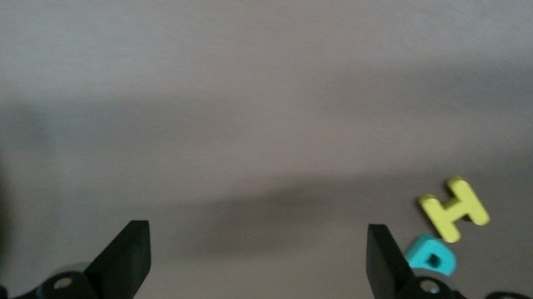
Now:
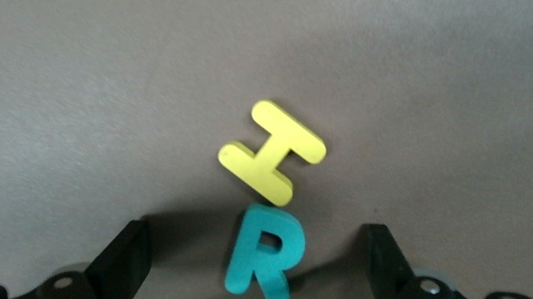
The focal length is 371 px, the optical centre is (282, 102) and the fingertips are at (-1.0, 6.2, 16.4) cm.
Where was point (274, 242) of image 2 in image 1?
[434, 261]
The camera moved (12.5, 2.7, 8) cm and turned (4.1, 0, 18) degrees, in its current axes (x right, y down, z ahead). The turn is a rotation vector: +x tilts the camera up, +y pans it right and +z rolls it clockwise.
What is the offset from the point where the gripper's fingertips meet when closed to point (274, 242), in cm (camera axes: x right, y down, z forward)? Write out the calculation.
In image 1: (434, 261)
Lens distortion: small
Corrected for the turn = (434, 261) rotated by (-4.1, 0, -18) degrees = (486, 236)
Disparity in x = 486 − 274 = 212 px
Pixels from centre = 486 − 282 = 204 px
Depth = (focal length × move right − pixels from centre × move ahead) ÷ disparity = (371 × 12.5 − 204 × 8) ÷ 212 = (4637.5 − 1632) ÷ 212 = 3005.5 ÷ 212 = 14.2 cm
Right of the camera = (x − centre x) × depth ÷ focal length = (274 − 282) × 14.2 ÷ 371 = -0.3 cm
Down from the camera = (y − centre y) × depth ÷ focal length = (242 − 102) × 14.2 ÷ 371 = 5.4 cm
Offset = (right, down, depth) − fingertips = (-0.3, 5.4, 14.2) − (-1.0, 6.2, 16.4) = (0.7, -0.8, -2.2) cm
Is that point where the fingertips would close? maybe
